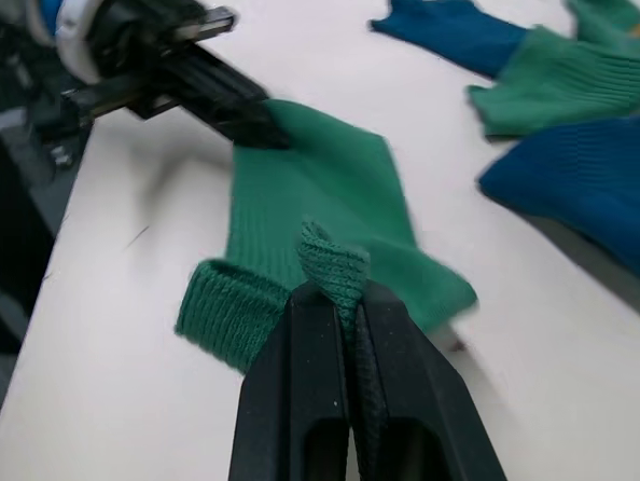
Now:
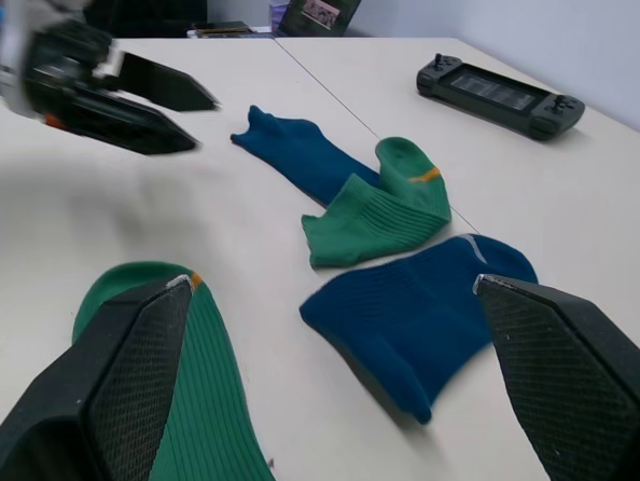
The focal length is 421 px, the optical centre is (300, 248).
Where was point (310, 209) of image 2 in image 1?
[475, 82]
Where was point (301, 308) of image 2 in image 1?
[479, 179]
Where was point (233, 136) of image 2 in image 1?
[372, 22]
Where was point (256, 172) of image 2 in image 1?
[402, 53]
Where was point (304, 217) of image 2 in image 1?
[470, 87]
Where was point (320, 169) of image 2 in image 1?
[483, 40]
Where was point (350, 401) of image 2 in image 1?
[564, 284]
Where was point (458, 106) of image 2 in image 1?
out of view
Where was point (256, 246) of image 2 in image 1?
[412, 122]
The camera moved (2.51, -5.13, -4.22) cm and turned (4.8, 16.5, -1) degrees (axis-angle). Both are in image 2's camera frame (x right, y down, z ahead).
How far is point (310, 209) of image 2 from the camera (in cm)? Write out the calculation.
Same point in image 1: (475, 82)
Lens distortion: small
Corrected for the turn = (475, 82) rotated by (-4.8, -16.5, 1) degrees = (344, 134)
Shift in y = 134 - 209 = -75 px
Pixels from centre = 134 - 248 = -114 px
Depth = (focal length * move down - pixels from centre * move ahead) / shift = (421 * (-5.13) - (-114) * (-4.22)) / (-75) = (-2159.73 - 481.08) / (-75) = -2640.81 / (-75) = 35.2 cm
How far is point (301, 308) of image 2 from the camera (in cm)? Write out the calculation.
Same point in image 1: (479, 179)
Lens distortion: small
Corrected for the turn = (479, 179) rotated by (-4.8, -16.5, 1) degrees = (348, 221)
Shift in y = 221 - 308 = -87 px
Pixels from centre = 221 - 248 = -27 px
Depth = (focal length * move down - pixels from centre * move ahead) / shift = (421 * (-5.13) - (-27) * (-4.22)) / (-87) = (-2159.73 - 113.94) / (-87) = -2273.67 / (-87) = 26.1 cm
